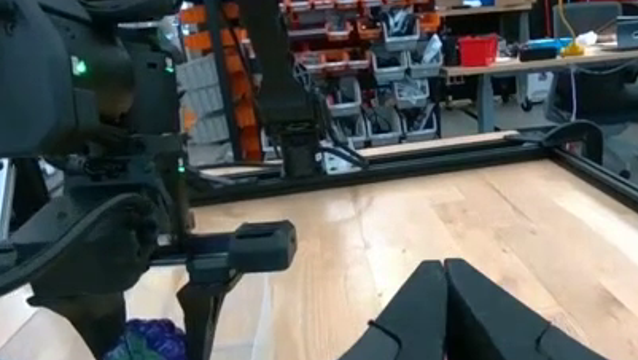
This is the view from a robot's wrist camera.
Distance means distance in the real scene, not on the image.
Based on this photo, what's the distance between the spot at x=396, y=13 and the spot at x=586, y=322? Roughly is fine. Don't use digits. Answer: Two hundred one centimetres
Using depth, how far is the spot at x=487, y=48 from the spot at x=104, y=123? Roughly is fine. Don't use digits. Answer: Two hundred thirty-one centimetres
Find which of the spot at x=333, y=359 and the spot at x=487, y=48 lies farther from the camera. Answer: The spot at x=487, y=48
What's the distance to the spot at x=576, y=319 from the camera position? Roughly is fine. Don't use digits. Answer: Thirty-seven centimetres
